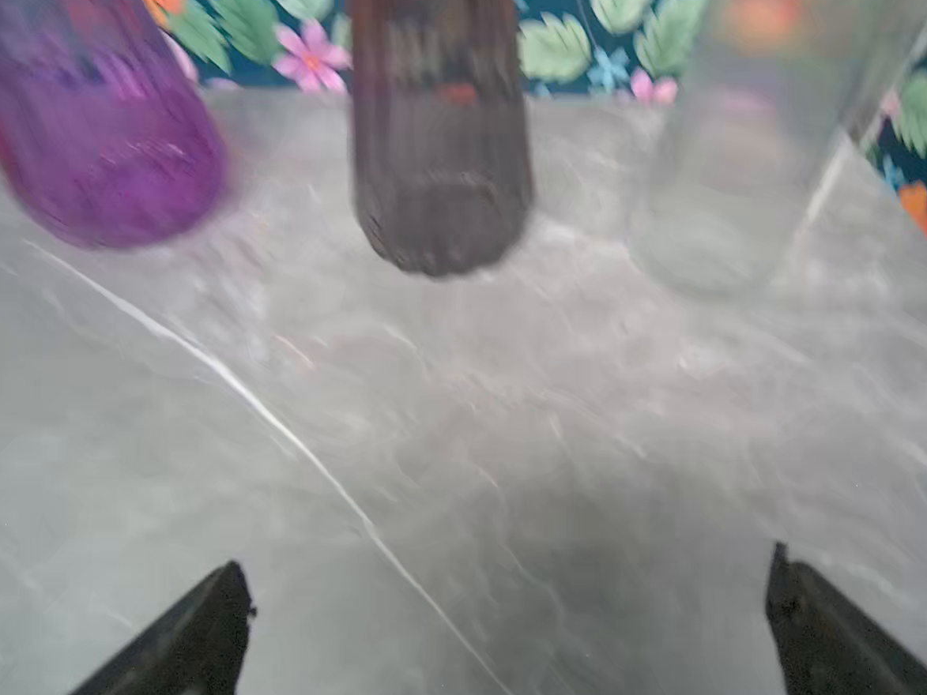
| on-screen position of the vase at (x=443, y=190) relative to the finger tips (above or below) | Above. |
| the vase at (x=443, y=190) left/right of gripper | Left. |
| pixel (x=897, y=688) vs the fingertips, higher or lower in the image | Lower. |
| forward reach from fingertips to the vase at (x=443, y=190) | 19.4 cm. |
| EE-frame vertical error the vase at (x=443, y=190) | Up 1.0 cm. |
